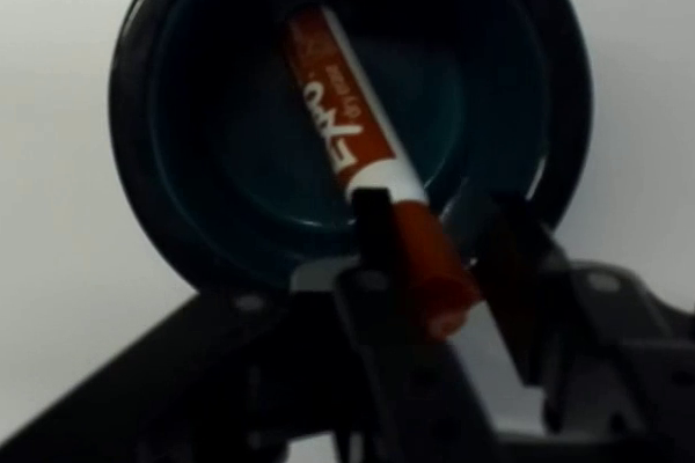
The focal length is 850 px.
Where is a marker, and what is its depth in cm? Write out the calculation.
Location: (365, 157)
Endpoints: (335, 176), (400, 142)
Span in the image = √((400 - 335)² + (176 - 142)²) = 73 px
Actual span ≈ 1.7 cm
Distance from the camera = focal length × actual span / span in the image = 850 × 1.7 / 73 = 19.8 cm
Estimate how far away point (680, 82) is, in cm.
26.5
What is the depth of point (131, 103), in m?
0.18
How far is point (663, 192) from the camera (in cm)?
26.8
